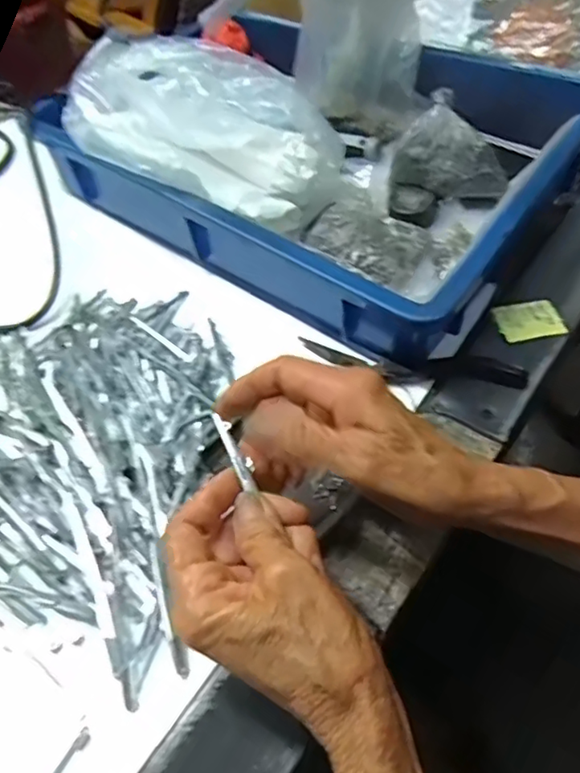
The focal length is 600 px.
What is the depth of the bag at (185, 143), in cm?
46.5
